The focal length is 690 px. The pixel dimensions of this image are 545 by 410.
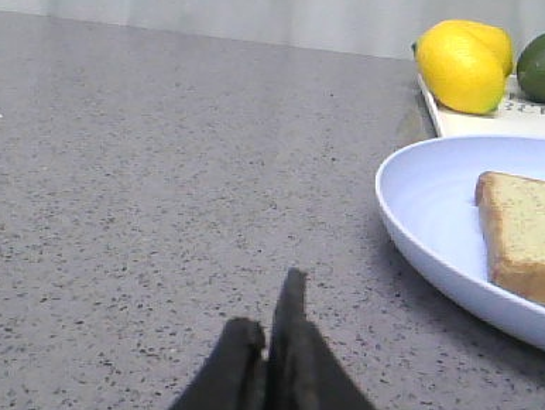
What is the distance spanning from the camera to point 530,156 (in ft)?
1.386

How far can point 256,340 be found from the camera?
109 mm

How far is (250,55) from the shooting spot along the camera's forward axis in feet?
2.320

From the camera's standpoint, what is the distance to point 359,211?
14.99 inches

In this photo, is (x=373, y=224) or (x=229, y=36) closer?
(x=373, y=224)

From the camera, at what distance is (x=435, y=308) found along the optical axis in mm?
293

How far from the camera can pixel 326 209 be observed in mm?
378

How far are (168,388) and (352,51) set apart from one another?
591 mm

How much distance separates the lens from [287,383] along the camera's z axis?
0.313ft

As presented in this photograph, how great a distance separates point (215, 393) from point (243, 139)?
1.286 ft

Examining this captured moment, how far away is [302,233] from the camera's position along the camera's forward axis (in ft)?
1.141

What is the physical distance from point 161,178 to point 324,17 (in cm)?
41.9

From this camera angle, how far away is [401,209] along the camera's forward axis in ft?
1.160

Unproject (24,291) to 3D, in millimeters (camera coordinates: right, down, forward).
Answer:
(-98, 34, 276)

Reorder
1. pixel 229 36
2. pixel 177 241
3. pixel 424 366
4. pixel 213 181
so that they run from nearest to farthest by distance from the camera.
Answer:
1. pixel 424 366
2. pixel 177 241
3. pixel 213 181
4. pixel 229 36

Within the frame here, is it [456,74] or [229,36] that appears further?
[229,36]

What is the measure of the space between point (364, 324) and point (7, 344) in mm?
134

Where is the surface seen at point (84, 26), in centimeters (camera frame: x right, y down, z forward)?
(-20.4, -19.4, 75.8)

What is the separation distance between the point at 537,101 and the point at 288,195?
1.127ft

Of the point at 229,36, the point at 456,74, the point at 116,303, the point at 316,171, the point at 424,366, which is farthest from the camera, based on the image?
the point at 229,36

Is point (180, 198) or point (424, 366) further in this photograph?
point (180, 198)

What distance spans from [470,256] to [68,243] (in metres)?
0.188

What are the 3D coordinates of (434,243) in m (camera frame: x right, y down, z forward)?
(0.079, 0.019, 0.339)
